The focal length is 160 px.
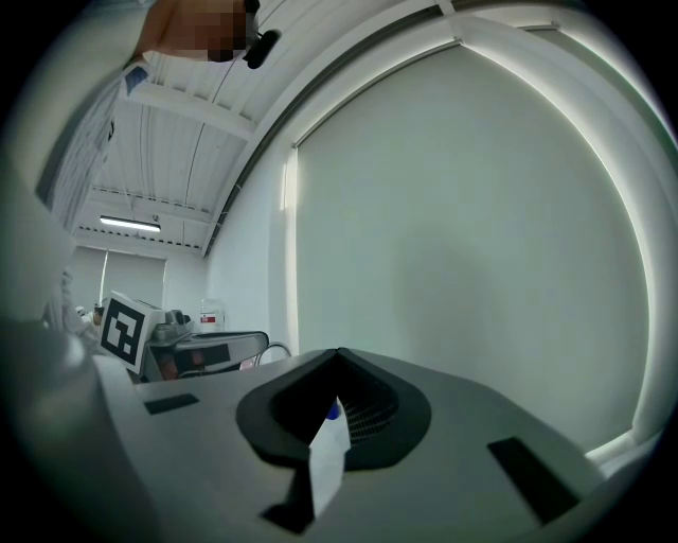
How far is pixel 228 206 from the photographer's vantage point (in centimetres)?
217.2

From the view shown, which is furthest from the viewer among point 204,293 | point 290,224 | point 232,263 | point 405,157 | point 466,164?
point 204,293

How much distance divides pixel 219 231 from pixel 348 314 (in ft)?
10.230

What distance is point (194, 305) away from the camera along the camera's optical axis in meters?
3.330

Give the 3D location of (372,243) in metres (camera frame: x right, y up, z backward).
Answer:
(0.134, 0.110, -0.646)

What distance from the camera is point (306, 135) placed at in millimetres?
1146

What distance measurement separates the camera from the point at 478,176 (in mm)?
401

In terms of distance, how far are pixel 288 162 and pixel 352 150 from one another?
2.109 ft

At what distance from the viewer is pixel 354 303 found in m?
0.662

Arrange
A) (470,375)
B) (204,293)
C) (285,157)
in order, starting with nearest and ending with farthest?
(470,375)
(285,157)
(204,293)

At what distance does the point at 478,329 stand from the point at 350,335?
0.475 m

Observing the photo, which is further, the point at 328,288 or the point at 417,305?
the point at 328,288

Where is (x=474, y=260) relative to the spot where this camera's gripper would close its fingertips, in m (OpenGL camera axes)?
(0.417, 0.083, -0.298)

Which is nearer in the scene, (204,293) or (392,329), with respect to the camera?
(392,329)

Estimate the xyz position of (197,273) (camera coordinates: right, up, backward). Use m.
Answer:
(-3.972, -0.082, -3.593)

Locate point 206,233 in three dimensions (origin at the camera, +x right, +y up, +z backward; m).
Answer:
(-3.177, 0.862, -3.095)

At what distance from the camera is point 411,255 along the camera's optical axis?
0.538m

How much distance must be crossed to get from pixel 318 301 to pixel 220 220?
113.51 inches

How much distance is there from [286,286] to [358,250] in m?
0.485

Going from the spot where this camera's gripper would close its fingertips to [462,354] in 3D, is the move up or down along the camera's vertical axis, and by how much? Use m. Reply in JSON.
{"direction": "down", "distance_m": 0.205}

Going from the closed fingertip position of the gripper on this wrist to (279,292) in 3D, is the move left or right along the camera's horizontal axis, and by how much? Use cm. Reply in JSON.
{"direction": "left", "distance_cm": 33.5}

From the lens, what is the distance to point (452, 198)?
460 millimetres

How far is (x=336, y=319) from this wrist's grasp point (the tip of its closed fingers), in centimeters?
63.0

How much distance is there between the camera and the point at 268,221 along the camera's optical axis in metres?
0.942

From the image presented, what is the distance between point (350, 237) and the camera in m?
0.724

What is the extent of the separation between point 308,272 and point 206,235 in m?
3.573

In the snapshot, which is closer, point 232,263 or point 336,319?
point 336,319
